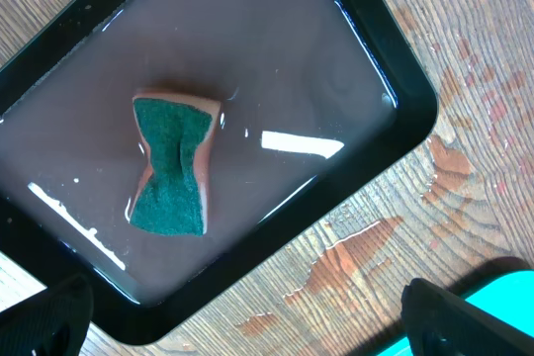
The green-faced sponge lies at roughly 19.8 centimeters from the camera.
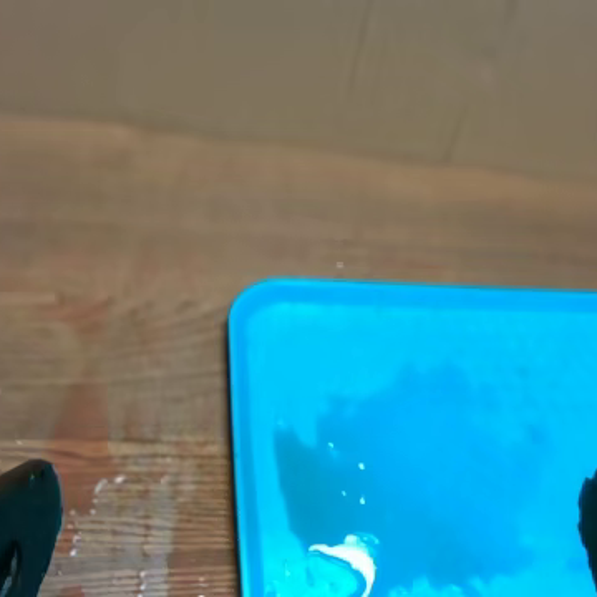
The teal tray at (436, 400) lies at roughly 41.3 centimeters from the camera.
